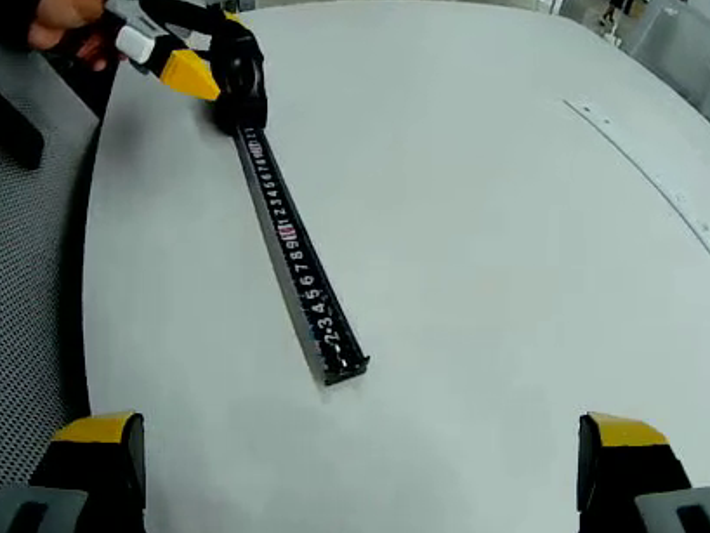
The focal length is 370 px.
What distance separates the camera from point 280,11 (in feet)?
1.757

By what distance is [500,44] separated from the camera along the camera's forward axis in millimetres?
525

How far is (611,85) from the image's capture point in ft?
1.665

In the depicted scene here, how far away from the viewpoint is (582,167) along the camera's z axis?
1.094 feet

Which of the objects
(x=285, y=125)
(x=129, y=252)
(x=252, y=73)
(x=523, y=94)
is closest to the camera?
(x=129, y=252)

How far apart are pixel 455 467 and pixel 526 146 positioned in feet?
1.029

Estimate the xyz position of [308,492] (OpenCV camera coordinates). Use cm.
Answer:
(-2.3, 11.6, 16.3)

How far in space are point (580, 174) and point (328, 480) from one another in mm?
361

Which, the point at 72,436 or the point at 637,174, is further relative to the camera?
the point at 637,174

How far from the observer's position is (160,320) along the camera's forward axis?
0.209 metres

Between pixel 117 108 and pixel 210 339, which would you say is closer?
pixel 210 339

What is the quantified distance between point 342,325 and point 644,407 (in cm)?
22.8

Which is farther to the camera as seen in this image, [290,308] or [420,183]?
[420,183]

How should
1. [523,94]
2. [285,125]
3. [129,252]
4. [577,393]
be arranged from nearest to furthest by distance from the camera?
[577,393]
[129,252]
[285,125]
[523,94]

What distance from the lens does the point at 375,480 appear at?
6.65 inches

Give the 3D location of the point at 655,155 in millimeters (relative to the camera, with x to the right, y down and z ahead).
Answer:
(438, -153, 384)

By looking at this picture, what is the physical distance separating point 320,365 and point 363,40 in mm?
463

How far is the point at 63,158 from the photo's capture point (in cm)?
26.4

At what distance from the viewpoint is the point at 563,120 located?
1.272 ft

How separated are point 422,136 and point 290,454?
0.948ft

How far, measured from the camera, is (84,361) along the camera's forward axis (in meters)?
0.204

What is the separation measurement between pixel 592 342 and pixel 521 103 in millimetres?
316

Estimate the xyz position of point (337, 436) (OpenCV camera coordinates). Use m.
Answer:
(-0.009, 0.091, 0.181)
